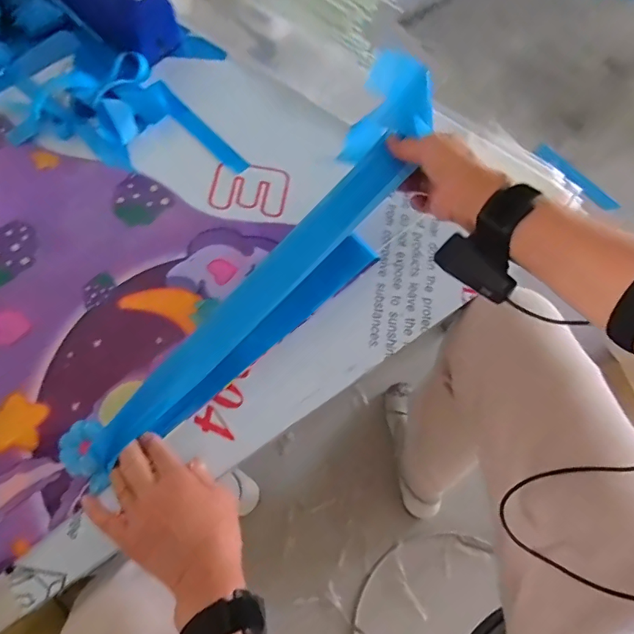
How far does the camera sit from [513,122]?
1297 millimetres

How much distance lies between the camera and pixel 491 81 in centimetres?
129.5

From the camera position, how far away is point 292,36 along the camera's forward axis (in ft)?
2.262

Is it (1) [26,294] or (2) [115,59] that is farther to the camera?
(2) [115,59]

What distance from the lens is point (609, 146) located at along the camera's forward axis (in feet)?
3.855

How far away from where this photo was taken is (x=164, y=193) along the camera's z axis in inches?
22.45

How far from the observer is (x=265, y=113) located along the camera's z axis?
642 mm

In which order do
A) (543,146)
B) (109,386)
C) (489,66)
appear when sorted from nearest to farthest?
(109,386)
(543,146)
(489,66)

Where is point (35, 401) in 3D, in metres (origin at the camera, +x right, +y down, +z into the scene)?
(-0.285, 0.086, 0.478)

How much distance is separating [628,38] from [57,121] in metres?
1.427

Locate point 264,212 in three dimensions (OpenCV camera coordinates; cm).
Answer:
(-6.3, -12.6, 57.2)

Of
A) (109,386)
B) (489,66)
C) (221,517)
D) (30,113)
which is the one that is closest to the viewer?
(221,517)

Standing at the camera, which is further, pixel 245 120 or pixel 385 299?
pixel 245 120

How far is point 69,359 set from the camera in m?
0.497

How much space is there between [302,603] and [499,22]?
4.698 feet

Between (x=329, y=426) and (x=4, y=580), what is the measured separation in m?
0.586

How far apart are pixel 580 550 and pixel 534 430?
0.108 m

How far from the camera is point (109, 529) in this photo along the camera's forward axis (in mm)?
402

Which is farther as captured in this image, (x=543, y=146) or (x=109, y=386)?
(x=543, y=146)

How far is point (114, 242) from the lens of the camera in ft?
1.793

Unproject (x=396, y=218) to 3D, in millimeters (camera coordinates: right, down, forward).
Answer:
(97, -120, 573)

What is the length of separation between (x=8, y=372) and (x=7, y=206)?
0.201 metres

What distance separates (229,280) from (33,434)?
0.822 ft
